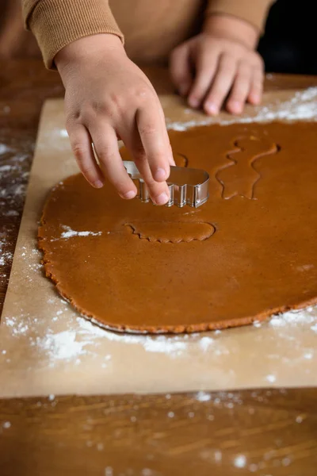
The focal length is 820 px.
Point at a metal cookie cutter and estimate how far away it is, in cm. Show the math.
Location: (177, 185)
Endpoints: (127, 173), (208, 191)
Apparent span = √((208 − 127)² + (191 − 173)²) = 83 px
Physical span ≈ 6.0 cm
Distance = focal length × physical span ÷ apparent span = 820 × 6.0 ÷ 83 = 59.3 cm
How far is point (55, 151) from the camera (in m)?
0.711
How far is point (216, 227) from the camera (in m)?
0.591
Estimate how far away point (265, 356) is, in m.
0.505
